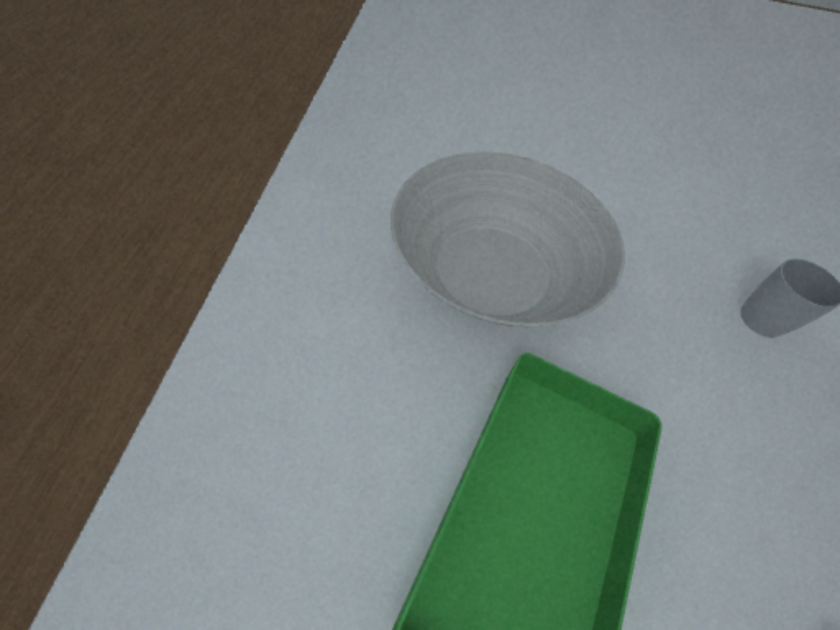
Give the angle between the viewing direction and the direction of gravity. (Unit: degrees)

34

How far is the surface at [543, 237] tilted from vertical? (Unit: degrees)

41

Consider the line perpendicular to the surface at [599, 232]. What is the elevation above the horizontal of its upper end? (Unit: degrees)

34

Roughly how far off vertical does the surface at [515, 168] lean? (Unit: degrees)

33

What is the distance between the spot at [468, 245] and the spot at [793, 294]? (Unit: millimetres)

280

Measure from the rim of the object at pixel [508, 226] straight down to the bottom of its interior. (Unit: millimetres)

57

